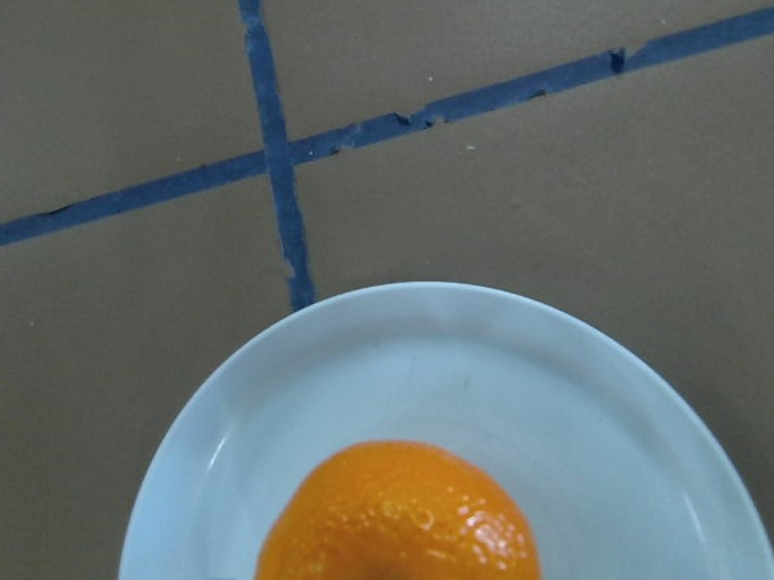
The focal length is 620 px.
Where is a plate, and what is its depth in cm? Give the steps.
Location: (627, 490)
Edges: (168, 431), (707, 431)
Apparent size = 707 - 168 = 539 px
Real size ~ 15.9 cm
Depth = focal length * real size / apparent size = 620 * 15.9 / 539 = 18.3 cm
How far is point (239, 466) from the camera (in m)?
0.20
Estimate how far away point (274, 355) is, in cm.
20.1
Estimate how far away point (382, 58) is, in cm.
23.4
